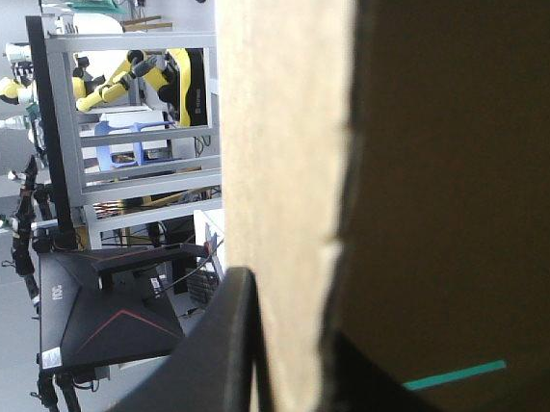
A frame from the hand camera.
Checking: how far is the surface at (190, 357) from my camera right now in m?
0.078 m.
How far does the surface at (174, 361) lie from the point of view of this shot in m?
0.077 m.
Can you estimate how far the surface at (328, 345) is from the surface at (190, 357) in m?
0.023 m.
Please compute the straight-line distance between the surface at (396, 399) and the surface at (174, 361). (in m)
0.034 m.
Compute the norm of the vector from the surface at (274, 317) to the surface at (255, 337). (in m)
0.010 m.
For this image, determine the depth of the surface at (328, 345). (in m)
0.081 m.
Depth reading at the surface at (191, 366) in m?
0.076 m.
